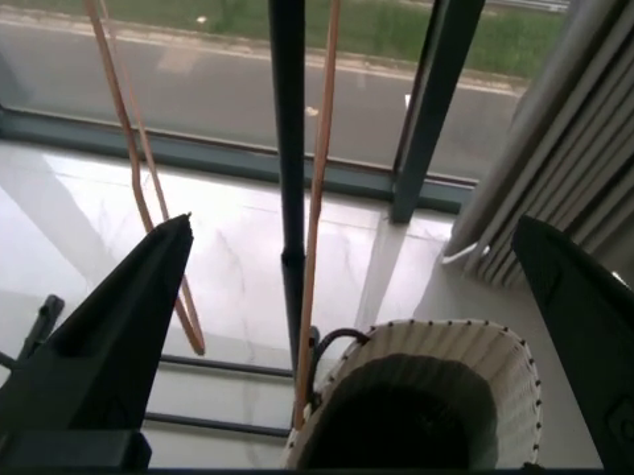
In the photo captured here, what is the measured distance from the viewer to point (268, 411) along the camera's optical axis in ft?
3.546

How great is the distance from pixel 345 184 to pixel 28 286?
3.322 feet

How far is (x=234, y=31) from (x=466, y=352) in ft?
3.158

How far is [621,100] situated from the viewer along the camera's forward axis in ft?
2.542

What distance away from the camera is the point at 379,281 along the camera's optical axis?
1.303 metres

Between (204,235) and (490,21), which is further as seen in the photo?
(204,235)

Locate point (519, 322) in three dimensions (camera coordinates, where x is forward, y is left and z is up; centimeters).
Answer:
(124.7, -59.1, -24.8)

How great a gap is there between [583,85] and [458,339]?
0.517 metres

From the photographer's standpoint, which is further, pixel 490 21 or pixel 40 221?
pixel 40 221

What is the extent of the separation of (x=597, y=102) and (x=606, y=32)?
0.420 feet

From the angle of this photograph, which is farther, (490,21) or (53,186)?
(53,186)

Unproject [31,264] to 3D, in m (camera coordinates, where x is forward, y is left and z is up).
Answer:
(1.276, 0.862, -0.081)

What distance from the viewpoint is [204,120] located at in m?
1.428

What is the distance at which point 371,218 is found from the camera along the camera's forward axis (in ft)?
4.677

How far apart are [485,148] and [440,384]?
29.72 inches

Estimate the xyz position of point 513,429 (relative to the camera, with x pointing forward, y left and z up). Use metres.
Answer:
(0.711, -0.328, -0.322)

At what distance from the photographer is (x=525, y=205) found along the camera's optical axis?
103.8 cm

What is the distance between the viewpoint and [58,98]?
146.2cm

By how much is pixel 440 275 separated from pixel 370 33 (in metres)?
0.724

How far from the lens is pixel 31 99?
148.7 centimetres

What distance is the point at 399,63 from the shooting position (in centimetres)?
111.5
